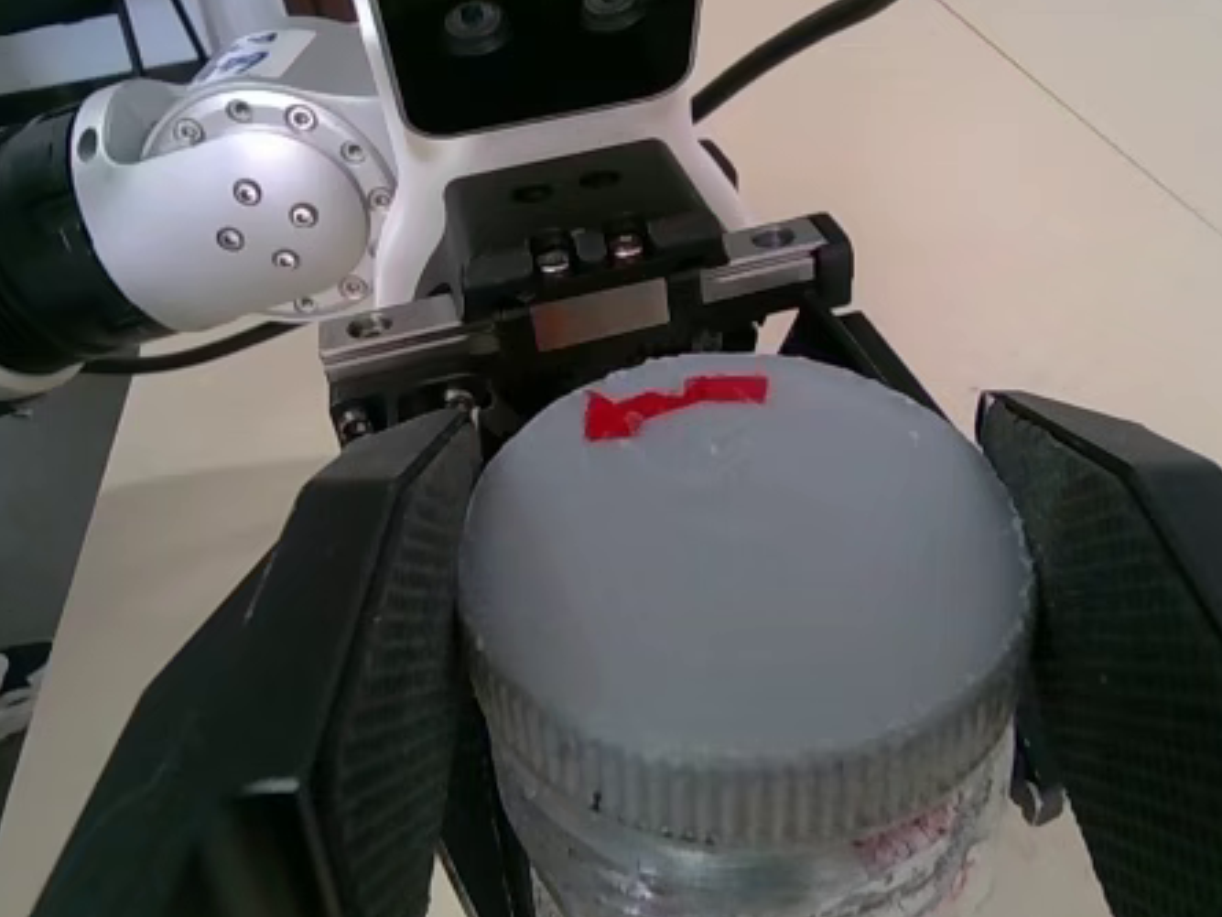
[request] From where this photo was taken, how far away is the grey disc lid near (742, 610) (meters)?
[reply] The depth is 0.082 meters.
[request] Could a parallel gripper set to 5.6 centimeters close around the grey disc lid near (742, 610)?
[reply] Yes.
